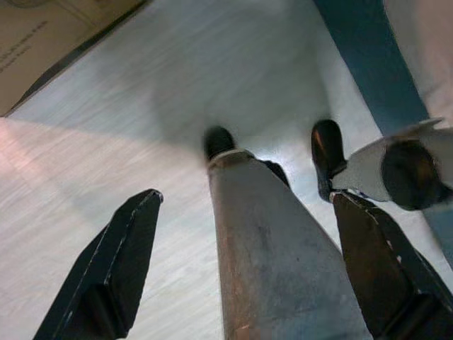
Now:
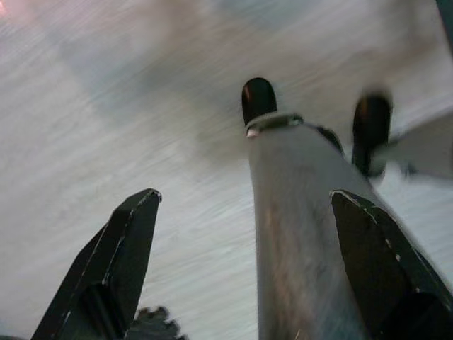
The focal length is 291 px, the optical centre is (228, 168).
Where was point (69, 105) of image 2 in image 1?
hidden
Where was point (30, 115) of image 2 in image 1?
[48, 269]
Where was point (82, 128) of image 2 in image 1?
hidden
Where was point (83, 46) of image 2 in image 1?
[97, 205]
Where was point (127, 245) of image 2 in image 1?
on the gripper
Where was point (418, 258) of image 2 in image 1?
on the gripper
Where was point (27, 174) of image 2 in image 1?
hidden
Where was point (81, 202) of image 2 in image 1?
out of view
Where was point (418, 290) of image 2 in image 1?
on the gripper
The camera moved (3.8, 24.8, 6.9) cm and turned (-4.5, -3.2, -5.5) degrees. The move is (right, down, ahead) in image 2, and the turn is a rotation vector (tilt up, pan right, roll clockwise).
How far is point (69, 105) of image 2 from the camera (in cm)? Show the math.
Match in image 1: hidden, so can't triangulate
Depth by eye ≈ 60.2 cm
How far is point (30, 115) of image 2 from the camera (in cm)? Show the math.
Match in image 1: (48, 269)
Lens distortion: small
Corrected for the turn = (48, 269) rotated by (4.5, 3.2, 5.5) degrees = (66, 225)
Disparity in y = 225 - 115 = 110 px
Pixels from centre = 225 - 168 = 57 px
Depth = (focal length × move down - pixels from centre × move ahead) / disparity = (291 × 24.8 - 57 × 6.9) / 110 = (7216.8 - 393.3) / 110 = 6823.5 / 110 = 62.0 cm
